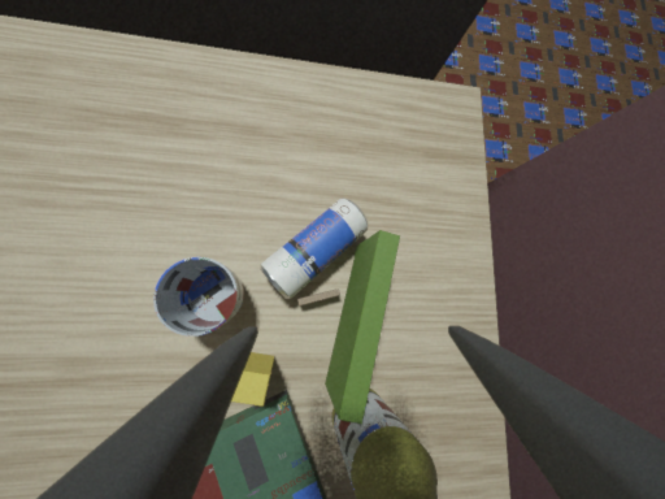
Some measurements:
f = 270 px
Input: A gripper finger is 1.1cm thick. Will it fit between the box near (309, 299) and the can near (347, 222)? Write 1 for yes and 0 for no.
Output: 0
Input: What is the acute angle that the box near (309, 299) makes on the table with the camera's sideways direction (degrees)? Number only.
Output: 14
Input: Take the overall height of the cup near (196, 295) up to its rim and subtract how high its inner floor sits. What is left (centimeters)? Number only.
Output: 6.9
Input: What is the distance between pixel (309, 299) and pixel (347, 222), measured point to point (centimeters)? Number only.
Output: 10.1
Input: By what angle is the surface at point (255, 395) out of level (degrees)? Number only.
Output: 0
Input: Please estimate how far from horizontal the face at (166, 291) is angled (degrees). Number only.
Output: 88
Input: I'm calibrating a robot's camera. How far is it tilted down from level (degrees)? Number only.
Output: 77
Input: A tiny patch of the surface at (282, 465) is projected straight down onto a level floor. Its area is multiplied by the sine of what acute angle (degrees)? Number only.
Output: 90
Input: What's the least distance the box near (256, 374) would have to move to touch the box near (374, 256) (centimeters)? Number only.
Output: 6.7
